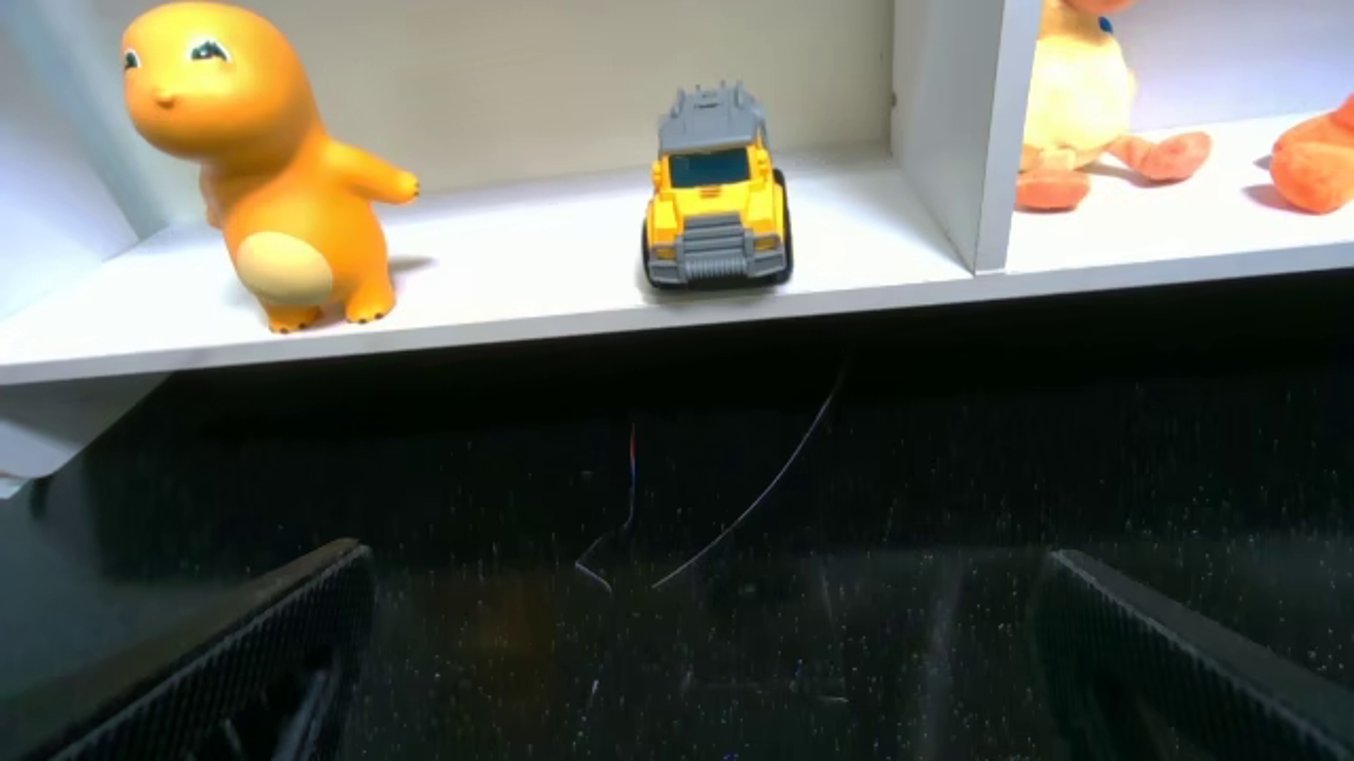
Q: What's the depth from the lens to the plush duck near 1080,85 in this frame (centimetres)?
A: 30.8
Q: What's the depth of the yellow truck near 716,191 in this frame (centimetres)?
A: 27.0
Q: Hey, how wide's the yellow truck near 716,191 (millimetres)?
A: 55
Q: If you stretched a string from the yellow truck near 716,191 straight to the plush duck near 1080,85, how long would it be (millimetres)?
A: 182
